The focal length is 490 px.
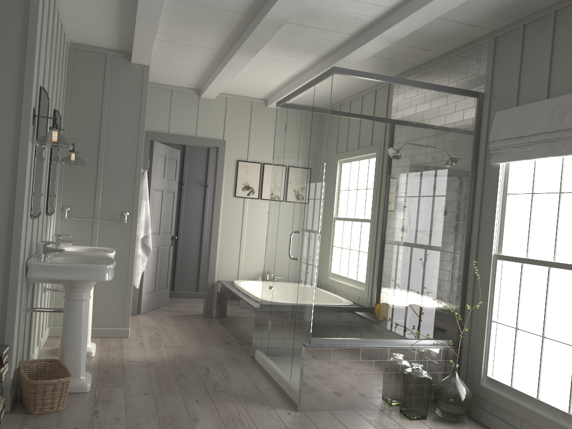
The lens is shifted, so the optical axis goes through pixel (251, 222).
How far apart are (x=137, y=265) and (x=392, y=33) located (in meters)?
3.17

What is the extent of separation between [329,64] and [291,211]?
146 centimetres

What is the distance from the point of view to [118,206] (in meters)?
4.81

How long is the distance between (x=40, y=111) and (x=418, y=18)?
2552mm

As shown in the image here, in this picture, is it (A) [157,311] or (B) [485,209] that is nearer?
(B) [485,209]

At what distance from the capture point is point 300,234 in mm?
3729

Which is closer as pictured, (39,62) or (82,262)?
(39,62)

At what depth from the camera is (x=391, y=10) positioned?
338 centimetres

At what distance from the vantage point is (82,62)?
15.4 ft

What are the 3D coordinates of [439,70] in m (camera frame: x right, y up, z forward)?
(1.60, 1.29, 4.19)

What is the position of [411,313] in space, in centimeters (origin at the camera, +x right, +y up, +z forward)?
(117, -67, 360)

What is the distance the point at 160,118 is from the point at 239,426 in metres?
3.92

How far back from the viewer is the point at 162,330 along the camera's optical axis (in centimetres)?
526

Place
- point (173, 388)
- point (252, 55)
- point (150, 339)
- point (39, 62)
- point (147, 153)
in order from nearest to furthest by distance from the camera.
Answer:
1. point (39, 62)
2. point (173, 388)
3. point (252, 55)
4. point (150, 339)
5. point (147, 153)

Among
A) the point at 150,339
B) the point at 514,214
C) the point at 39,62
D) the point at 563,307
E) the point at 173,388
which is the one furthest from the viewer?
the point at 150,339

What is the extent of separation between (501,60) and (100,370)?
3769 millimetres

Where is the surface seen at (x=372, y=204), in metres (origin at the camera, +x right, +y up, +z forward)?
(0.86, 0.13, 3.49)

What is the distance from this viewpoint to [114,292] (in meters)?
4.83

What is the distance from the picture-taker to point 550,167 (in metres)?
3.10

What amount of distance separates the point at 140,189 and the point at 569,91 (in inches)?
144

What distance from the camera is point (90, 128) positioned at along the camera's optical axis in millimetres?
4722

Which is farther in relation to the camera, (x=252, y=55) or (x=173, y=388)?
(x=252, y=55)

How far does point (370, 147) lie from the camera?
347 cm
